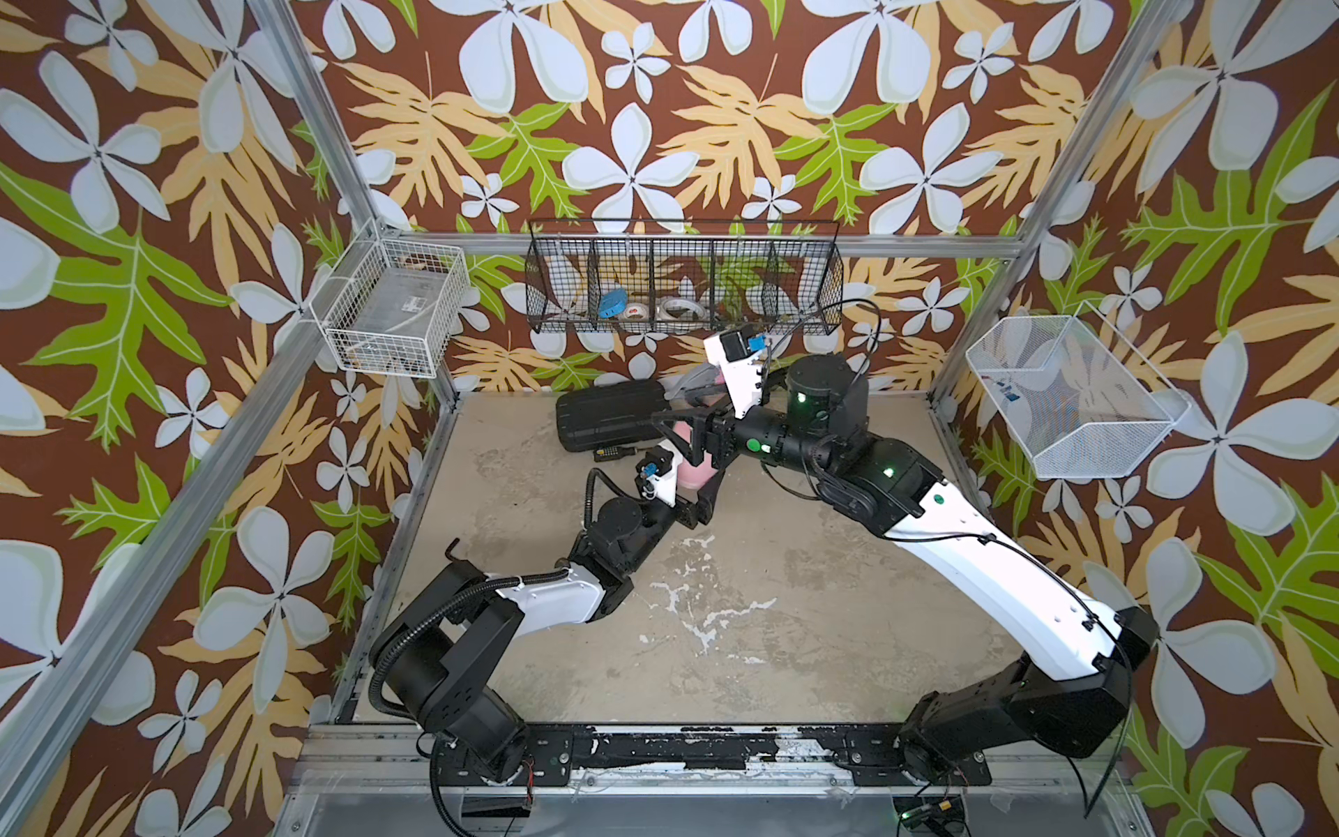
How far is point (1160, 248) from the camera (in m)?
0.698
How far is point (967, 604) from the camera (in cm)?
91.4
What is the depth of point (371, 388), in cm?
95.8
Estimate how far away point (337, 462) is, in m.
0.857
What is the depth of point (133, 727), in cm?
51.6
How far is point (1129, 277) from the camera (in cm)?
74.7
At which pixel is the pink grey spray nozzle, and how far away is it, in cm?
(700, 385), 65.0 cm
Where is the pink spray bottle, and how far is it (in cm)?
(690, 476), 75.1 cm
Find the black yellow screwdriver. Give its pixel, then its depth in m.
(603, 453), 1.093 m
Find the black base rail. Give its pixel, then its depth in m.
(549, 758), 0.752 m
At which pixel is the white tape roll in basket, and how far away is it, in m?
(676, 308), 1.007 m
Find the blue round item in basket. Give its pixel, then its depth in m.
(611, 303), 0.970 m
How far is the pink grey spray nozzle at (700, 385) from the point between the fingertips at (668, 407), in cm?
6.0
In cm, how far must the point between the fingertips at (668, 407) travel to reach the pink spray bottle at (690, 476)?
16.3
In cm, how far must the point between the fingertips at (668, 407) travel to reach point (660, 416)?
4.5
